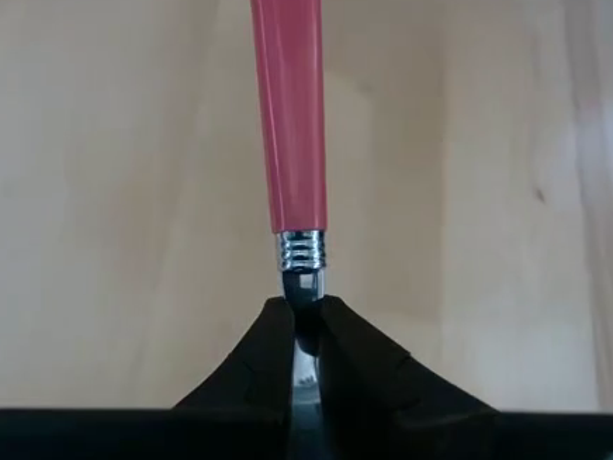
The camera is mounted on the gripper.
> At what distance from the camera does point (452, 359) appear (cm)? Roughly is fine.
23
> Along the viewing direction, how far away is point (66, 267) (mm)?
185
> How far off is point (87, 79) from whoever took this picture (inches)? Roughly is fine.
8
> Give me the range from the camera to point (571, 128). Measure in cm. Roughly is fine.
31
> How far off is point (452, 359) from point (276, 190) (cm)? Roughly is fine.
17
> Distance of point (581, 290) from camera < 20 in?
Yes
